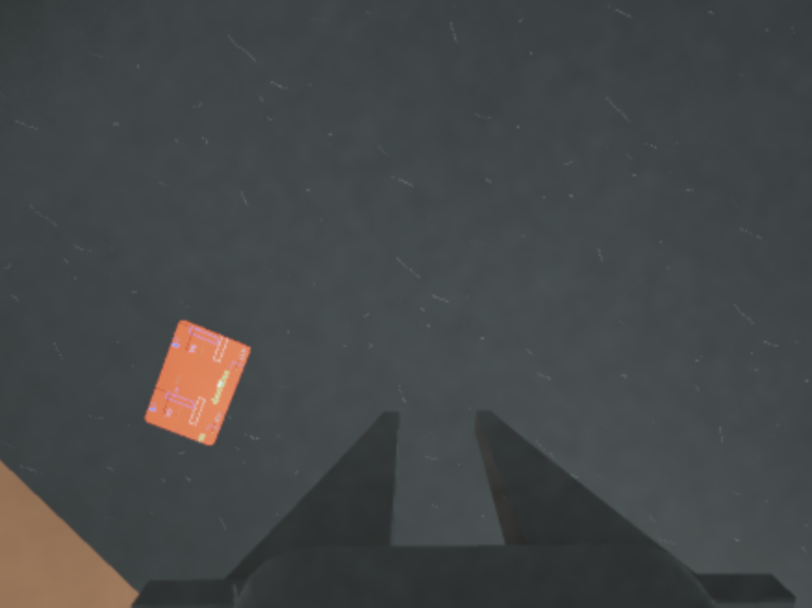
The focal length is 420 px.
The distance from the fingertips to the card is 0.233 m.
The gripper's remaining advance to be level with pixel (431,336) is 0.154 m.
